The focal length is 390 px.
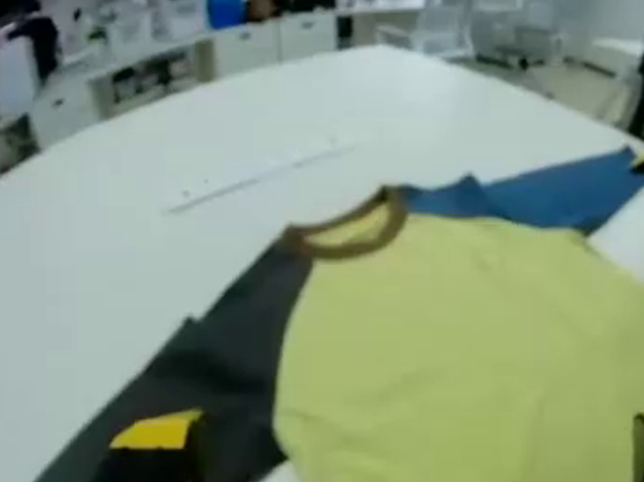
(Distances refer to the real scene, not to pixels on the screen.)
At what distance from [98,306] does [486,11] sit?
352.6 cm

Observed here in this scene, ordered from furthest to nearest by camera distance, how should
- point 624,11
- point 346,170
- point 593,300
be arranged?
point 624,11 → point 346,170 → point 593,300

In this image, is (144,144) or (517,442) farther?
(144,144)

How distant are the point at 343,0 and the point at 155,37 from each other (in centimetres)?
133.9

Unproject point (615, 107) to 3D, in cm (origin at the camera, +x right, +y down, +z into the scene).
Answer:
(186.3, -92.4, 191.9)

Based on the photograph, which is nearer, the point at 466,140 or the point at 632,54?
the point at 466,140

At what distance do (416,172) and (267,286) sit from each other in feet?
0.831

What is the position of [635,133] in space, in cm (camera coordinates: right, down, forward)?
(72.4, -27.2, 67.9)

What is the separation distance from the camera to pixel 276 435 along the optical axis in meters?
0.237

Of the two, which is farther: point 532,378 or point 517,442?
point 532,378

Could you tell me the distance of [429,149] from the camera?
20.92 inches

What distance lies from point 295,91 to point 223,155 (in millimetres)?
300

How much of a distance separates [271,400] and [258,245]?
18.3 cm

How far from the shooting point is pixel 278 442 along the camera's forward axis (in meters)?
0.234

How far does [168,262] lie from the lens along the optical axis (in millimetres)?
408

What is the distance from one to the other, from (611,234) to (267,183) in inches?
16.75

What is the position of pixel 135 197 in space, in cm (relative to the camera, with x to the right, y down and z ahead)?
(-28.3, -6.3, 53.3)

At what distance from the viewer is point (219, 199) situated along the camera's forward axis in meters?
0.490

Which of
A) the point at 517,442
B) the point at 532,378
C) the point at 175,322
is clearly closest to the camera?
the point at 517,442

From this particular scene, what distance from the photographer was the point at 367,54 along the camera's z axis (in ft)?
3.376

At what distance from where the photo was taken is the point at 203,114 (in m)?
0.760

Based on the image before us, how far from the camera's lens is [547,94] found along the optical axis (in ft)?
9.110

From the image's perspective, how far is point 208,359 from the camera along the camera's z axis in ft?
0.968
